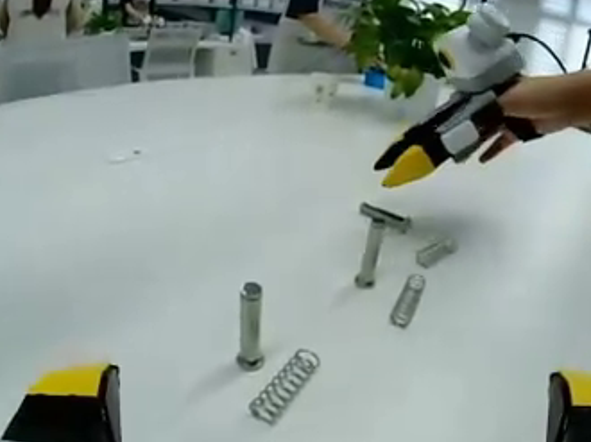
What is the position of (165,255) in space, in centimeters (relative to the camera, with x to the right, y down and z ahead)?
(-11.1, 2.9, 30.9)

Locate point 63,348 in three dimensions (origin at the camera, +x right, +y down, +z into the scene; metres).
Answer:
(-0.153, 0.083, 0.203)

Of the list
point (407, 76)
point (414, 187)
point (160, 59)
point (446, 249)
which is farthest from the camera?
point (160, 59)

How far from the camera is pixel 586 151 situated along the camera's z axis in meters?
0.973

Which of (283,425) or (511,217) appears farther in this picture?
(511,217)

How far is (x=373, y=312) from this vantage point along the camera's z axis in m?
0.270

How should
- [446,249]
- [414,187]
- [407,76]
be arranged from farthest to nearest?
1. [407,76]
2. [414,187]
3. [446,249]

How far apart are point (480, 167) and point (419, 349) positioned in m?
0.489

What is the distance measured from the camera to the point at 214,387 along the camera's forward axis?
0.656ft

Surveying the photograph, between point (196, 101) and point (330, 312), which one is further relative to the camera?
point (196, 101)

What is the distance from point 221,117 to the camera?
0.718 m

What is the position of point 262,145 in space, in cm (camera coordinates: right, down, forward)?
(-5.3, -11.7, 58.2)

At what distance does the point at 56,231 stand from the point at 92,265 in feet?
0.246

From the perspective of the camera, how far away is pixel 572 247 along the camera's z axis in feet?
1.241

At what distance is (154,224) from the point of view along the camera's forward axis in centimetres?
34.7

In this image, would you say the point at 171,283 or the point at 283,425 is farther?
the point at 171,283

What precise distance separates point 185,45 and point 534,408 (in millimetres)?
3094

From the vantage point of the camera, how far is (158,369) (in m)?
0.205

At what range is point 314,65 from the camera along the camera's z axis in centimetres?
146.9

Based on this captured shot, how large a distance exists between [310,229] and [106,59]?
1.051 metres

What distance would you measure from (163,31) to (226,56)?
59.0cm

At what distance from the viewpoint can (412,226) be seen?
394 mm

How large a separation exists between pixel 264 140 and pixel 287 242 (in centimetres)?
31.1
